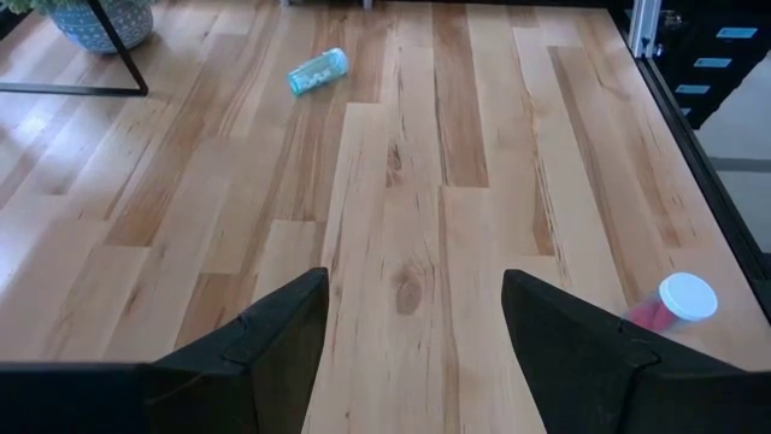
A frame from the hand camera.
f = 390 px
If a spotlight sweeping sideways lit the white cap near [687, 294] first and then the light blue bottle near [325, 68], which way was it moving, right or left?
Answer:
Left.
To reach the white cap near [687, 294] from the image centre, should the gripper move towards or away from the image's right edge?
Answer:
Towards.
